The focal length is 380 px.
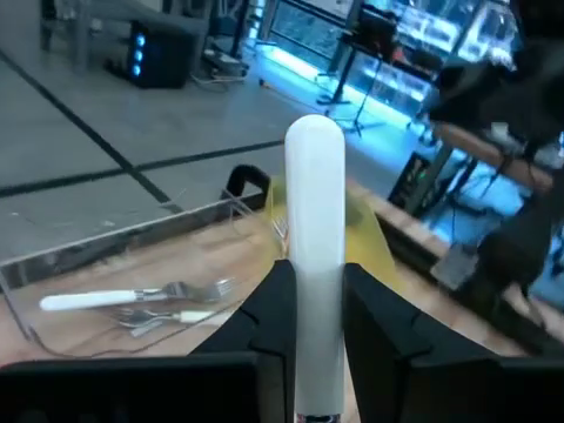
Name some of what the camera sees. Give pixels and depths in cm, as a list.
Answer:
- white-handled fork [314, 223]: 10.5 cm

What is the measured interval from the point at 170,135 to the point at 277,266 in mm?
2798

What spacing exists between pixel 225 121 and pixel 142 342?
3.030 meters

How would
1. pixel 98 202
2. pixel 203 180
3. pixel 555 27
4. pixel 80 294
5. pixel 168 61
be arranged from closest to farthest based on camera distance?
pixel 555 27 < pixel 80 294 < pixel 98 202 < pixel 203 180 < pixel 168 61

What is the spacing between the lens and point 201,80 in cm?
389.1

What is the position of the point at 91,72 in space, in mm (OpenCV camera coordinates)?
(-1603, -1168, 3186)

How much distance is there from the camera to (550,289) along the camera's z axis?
260.7 cm

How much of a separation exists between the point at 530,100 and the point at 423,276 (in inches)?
17.99

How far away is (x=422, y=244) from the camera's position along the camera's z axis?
0.736m

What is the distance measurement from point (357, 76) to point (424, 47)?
2.963 ft

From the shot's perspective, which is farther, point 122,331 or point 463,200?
point 463,200

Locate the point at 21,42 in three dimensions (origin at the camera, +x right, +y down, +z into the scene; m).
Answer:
(-2.197, -1.423, 3.199)

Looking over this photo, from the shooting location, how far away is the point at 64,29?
3167 mm

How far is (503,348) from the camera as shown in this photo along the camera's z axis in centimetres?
57.5

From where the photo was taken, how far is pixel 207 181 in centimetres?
237.4

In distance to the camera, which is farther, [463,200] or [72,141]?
[463,200]

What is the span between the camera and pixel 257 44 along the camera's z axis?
17.519ft

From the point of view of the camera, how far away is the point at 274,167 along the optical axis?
2841 mm
